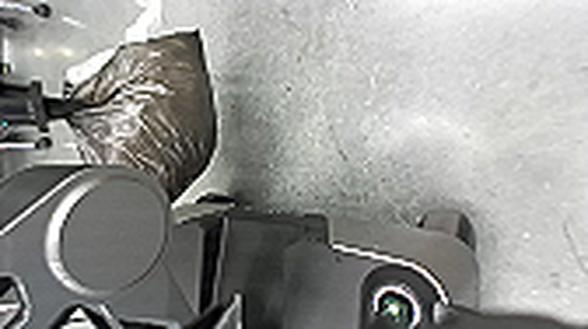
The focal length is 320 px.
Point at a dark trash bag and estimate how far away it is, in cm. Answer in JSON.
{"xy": [145, 127], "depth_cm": 56.0}
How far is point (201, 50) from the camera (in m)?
0.625
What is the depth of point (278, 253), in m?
0.546
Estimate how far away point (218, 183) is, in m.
0.947
